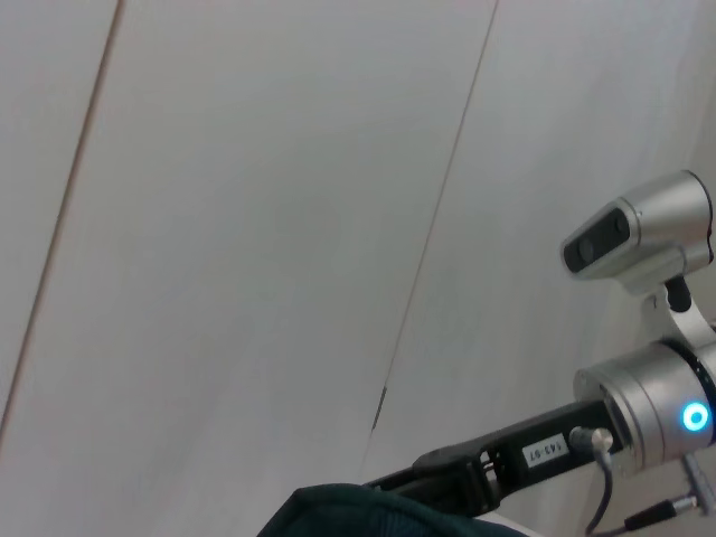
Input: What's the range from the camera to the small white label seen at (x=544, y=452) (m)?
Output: Roughly 0.429 m.
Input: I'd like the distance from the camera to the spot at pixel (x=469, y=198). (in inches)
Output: The depth is 27.1 in.
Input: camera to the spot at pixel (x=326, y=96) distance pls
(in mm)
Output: 473 mm, roughly.
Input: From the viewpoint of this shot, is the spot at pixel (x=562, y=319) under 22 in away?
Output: No
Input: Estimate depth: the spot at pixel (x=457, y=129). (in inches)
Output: Roughly 24.9 in from the viewpoint.
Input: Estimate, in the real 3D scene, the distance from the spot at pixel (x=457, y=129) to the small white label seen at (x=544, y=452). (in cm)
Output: Looks like 32.0 cm.
